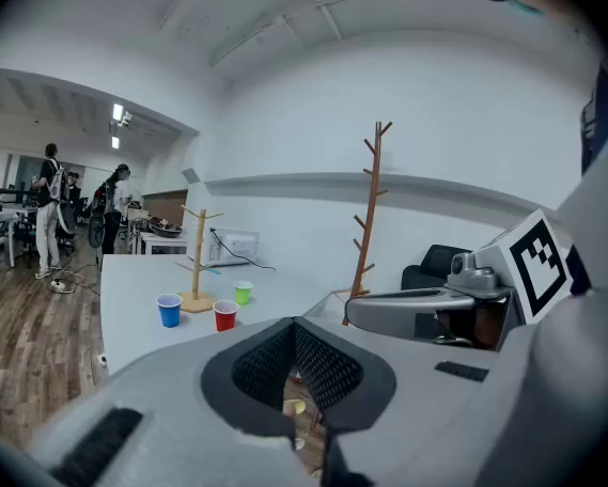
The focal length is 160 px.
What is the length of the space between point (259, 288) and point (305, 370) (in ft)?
2.369

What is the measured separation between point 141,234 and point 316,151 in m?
1.898

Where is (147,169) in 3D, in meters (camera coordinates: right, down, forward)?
(-5.221, -2.506, 3.704)

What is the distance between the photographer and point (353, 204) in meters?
1.062

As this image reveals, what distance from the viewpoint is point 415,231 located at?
85.5 centimetres

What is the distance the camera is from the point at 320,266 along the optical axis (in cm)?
115.6

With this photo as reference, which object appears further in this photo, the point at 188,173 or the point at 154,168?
the point at 154,168

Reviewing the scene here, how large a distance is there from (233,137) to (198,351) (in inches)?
81.51

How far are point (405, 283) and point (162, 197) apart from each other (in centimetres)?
463.2

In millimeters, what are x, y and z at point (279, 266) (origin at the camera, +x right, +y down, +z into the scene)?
(-202, 192, 1316)

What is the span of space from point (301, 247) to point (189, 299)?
86.6 cm

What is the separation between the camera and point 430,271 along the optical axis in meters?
0.718

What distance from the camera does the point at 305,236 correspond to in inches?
48.12

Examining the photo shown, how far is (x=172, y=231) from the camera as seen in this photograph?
1378 millimetres

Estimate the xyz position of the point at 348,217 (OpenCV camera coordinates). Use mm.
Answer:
(306, -176, 1075)

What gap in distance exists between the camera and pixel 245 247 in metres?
1.060

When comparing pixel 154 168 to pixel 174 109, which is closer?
pixel 174 109

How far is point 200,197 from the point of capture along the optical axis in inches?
69.58

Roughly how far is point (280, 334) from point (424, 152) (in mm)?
1108

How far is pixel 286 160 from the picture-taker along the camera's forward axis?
116.8 cm

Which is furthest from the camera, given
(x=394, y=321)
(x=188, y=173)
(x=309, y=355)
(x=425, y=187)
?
(x=188, y=173)

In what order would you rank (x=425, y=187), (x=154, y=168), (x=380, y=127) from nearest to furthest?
(x=380, y=127) → (x=425, y=187) → (x=154, y=168)

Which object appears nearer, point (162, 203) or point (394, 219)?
point (394, 219)
